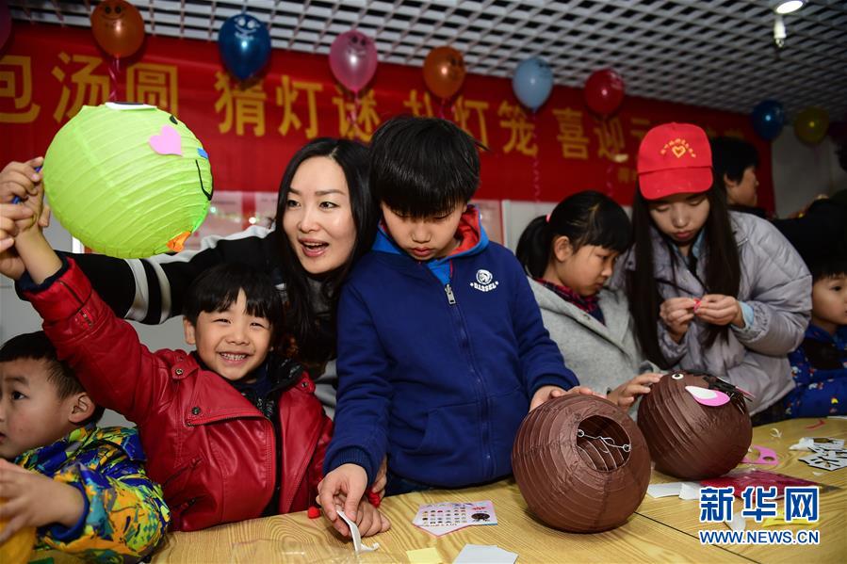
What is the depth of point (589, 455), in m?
1.10
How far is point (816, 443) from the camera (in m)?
1.65
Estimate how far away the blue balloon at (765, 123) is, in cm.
495.7
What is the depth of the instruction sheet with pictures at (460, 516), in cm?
120.0
